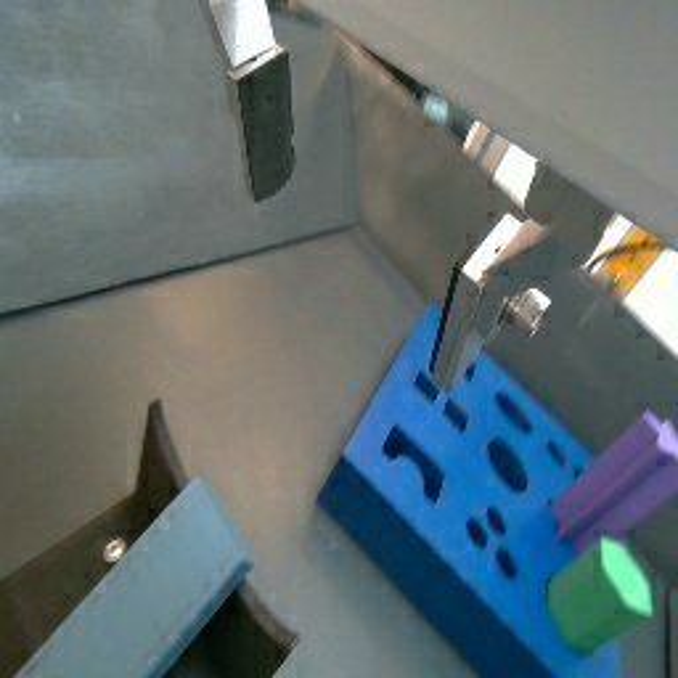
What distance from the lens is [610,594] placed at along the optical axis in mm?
266

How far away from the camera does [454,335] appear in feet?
0.377

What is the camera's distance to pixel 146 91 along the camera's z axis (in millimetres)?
376

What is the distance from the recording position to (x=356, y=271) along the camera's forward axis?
547 millimetres

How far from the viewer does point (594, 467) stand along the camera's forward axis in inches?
13.27

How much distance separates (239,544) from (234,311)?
24.0 cm

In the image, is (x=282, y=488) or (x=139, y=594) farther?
(x=282, y=488)

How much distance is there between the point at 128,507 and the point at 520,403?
37.8 cm

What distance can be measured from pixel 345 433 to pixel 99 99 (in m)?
0.303

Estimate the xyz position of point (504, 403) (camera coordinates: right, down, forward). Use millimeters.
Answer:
(185, 52, 441)

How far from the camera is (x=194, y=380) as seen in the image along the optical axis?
0.341 m

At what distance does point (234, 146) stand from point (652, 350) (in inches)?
19.32

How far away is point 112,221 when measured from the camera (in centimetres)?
35.2

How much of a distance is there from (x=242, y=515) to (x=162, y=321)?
0.150m

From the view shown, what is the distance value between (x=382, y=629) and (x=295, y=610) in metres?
0.066

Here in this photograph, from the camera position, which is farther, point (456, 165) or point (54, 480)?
point (456, 165)

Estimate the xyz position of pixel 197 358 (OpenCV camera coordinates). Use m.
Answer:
(-0.115, 0.013, 0.353)

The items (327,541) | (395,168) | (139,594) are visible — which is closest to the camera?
(139,594)

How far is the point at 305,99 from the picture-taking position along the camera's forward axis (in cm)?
53.5

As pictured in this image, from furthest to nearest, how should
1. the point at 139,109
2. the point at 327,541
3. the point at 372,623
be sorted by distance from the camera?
the point at 139,109 > the point at 327,541 > the point at 372,623

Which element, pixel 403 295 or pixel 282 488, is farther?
pixel 403 295

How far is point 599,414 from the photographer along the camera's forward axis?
1.574 ft

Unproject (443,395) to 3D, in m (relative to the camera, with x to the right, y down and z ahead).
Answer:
(0.105, 0.040, 0.388)
